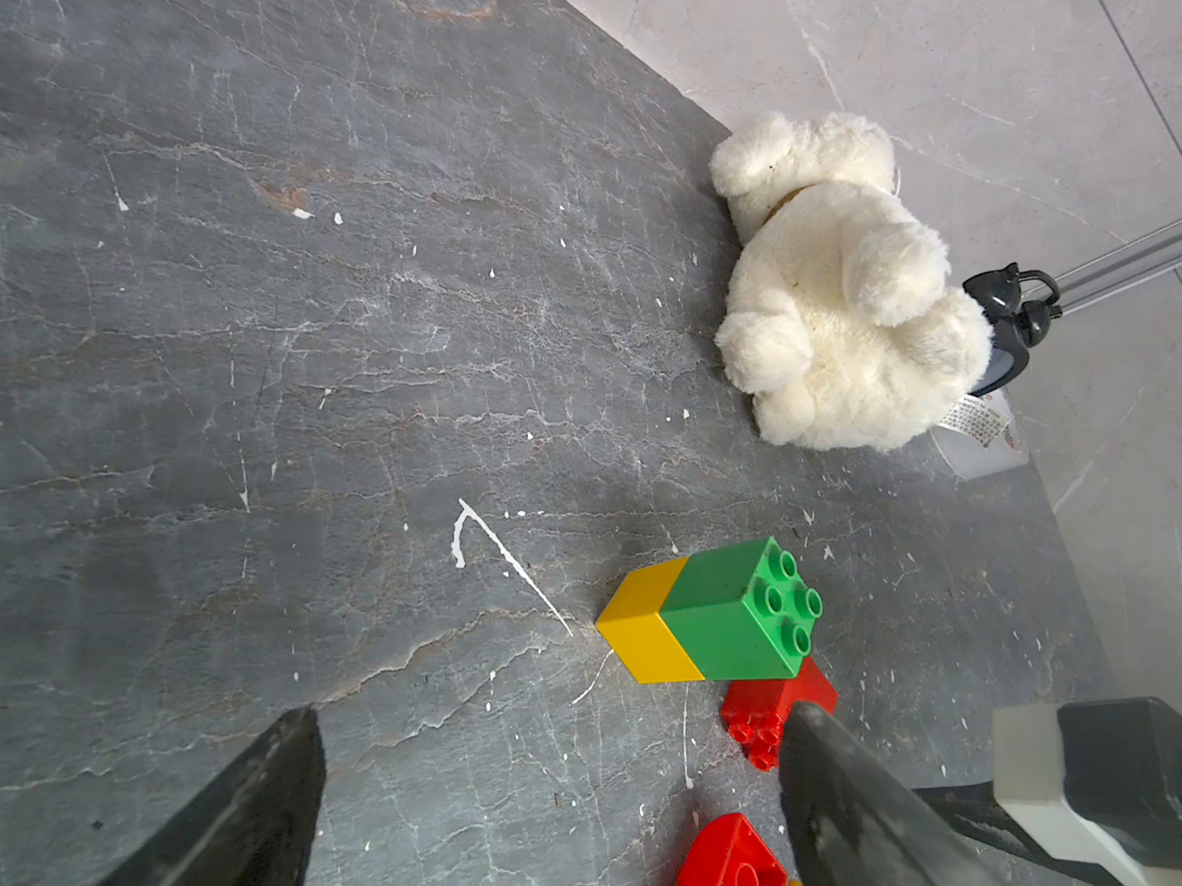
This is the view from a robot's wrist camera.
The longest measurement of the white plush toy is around 0.22 m.
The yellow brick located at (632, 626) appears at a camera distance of 0.22 m.
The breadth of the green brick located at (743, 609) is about 0.05 m.
